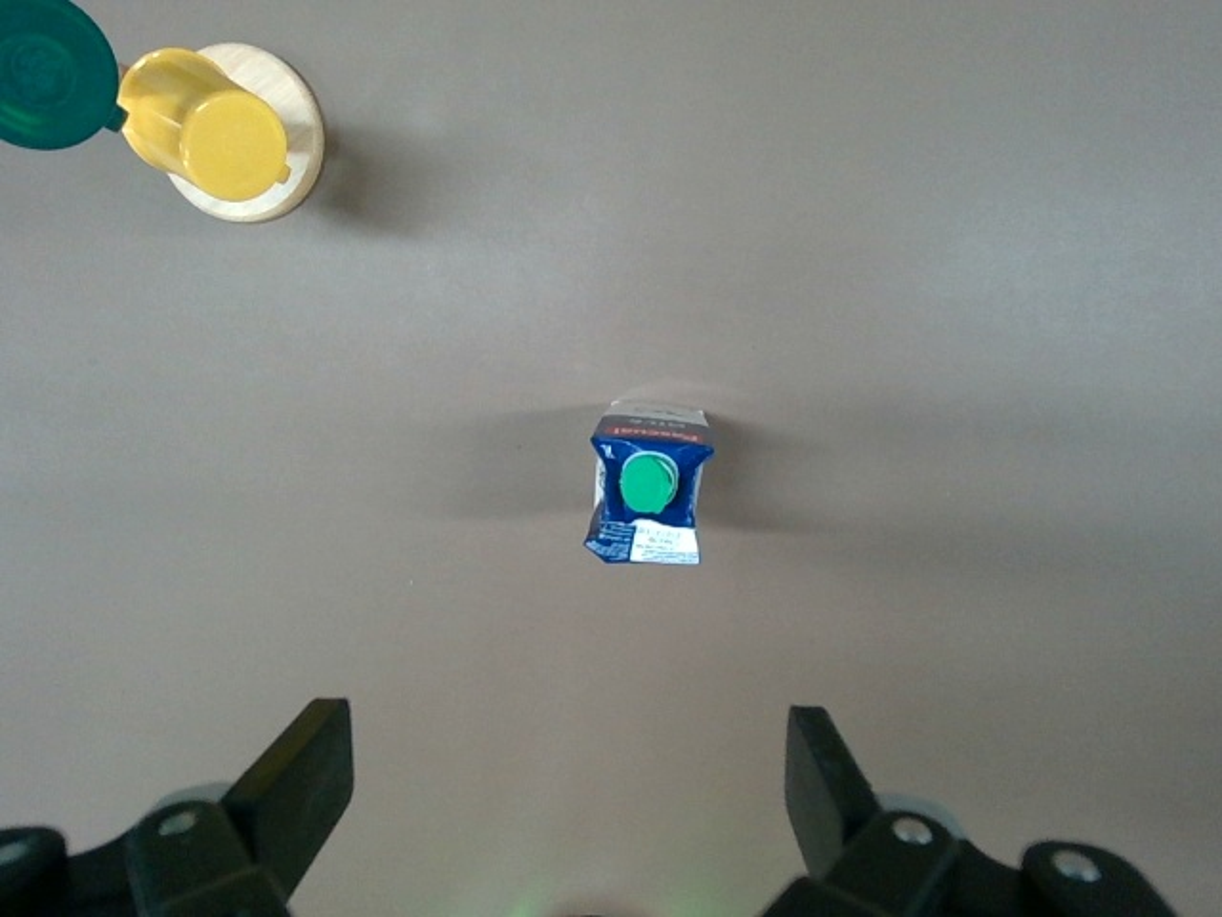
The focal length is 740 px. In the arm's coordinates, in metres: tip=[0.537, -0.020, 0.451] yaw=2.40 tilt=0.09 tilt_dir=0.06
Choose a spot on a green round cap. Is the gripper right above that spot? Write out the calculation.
Green round cap: pixel (652, 472)
Spot straight below the gripper: (626, 509)
Offset right in the picture ≈ 0.014 m
Offset up in the picture ≈ 0.020 m
Picture right, in the arm's axes = (cos(yaw), sin(yaw)) = (cos(2.40), sin(2.40)) = (-0.737, 0.675)
Picture up, in the arm's axes = (-sin(yaw), cos(yaw)) = (-0.675, -0.737)
Move = offset right * picture right + offset up * picture up = 0.014 * (-0.737, 0.675) + 0.020 * (-0.675, -0.737) = (-0.024, -0.005) m
Target = tip + move = (0.537, -0.020) + (-0.024, -0.005) = (0.513, -0.025) m
Distance to move = sqrt((-0.024)^2 + (-0.005)^2) = 0.025 m
Lined up (within 0.02 m)? 0.025 >= 0.02, so no
